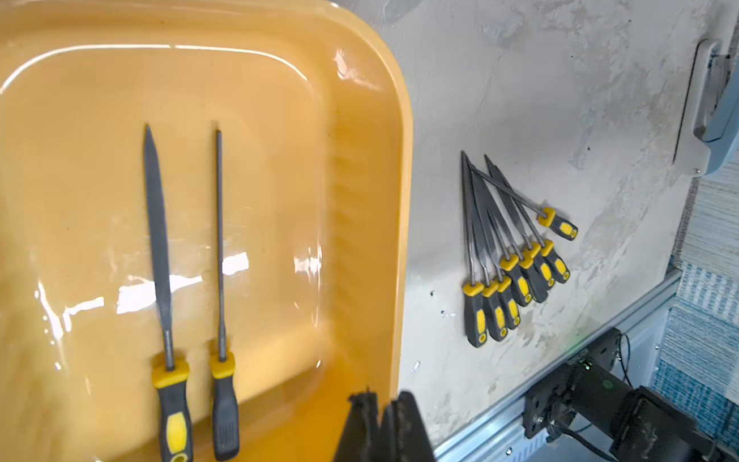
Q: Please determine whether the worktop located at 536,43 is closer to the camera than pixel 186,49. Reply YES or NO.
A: NO
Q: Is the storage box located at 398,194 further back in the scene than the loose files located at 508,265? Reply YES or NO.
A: NO
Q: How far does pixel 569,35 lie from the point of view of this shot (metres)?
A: 0.303
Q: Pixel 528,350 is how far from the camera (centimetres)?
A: 44.0
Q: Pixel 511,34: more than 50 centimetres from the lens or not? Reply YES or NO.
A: NO
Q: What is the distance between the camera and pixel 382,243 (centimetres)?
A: 19.9
